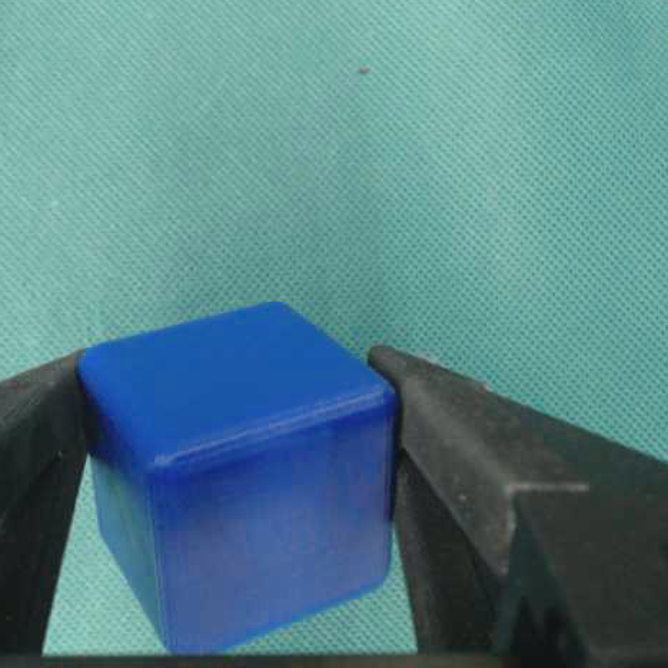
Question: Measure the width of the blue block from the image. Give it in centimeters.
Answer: 4.7 cm

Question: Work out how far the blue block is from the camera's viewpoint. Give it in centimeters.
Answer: 12.2 cm

